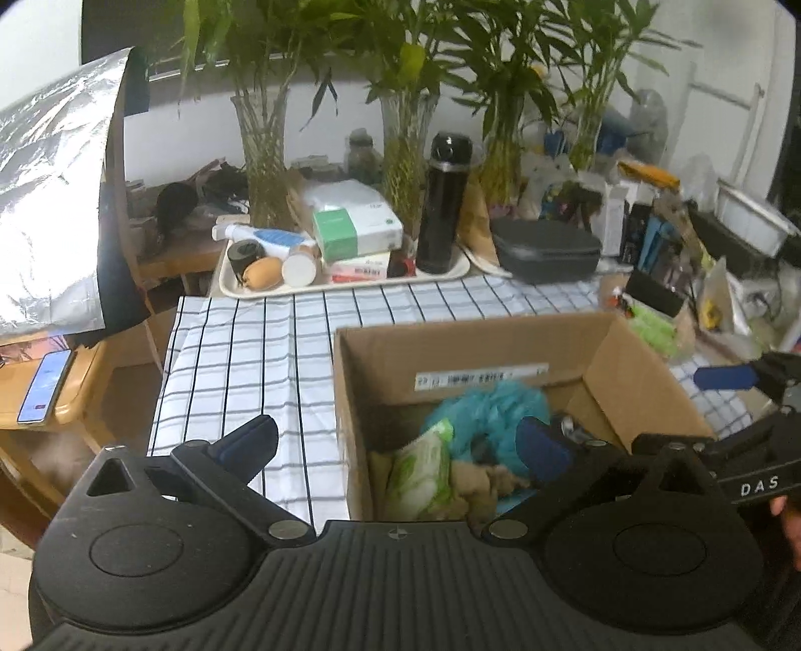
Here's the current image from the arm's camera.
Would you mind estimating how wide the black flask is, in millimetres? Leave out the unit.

59

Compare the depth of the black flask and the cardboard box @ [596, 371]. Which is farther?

black flask

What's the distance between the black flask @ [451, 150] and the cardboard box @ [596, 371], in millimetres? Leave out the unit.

374

